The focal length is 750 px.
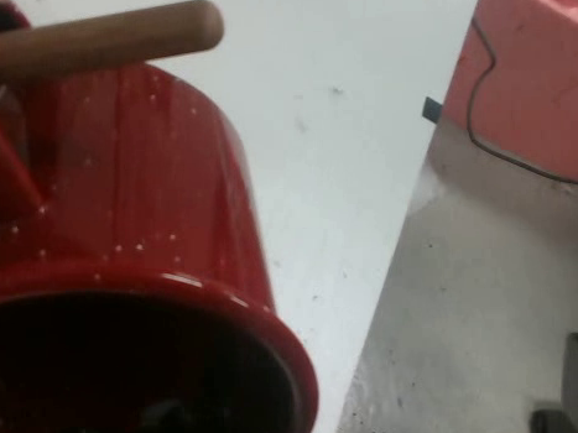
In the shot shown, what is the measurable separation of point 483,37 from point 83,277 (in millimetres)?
986

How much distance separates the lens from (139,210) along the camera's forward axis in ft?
0.51

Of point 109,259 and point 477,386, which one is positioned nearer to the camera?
point 109,259

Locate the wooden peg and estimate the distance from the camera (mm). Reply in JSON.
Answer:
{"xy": [99, 40], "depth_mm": 140}

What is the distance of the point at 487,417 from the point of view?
1096 mm

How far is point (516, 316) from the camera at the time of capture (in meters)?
1.18

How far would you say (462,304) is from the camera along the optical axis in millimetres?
1143

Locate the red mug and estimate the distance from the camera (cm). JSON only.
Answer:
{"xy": [136, 210], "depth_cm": 15.5}

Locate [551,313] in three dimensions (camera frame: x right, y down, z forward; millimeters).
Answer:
(417, 155, 1202)

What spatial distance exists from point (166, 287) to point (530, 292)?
3.733 ft

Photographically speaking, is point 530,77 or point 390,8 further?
point 530,77

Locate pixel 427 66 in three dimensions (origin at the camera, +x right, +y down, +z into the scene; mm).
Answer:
(101, -110, 548)

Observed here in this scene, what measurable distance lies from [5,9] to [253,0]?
1.197 feet

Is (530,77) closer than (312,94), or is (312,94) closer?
(312,94)

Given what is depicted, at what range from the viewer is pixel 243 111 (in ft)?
1.58

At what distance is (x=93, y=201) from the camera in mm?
154

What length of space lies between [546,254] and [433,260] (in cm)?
21.8

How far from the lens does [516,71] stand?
1.10 m

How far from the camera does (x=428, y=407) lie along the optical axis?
3.497 feet
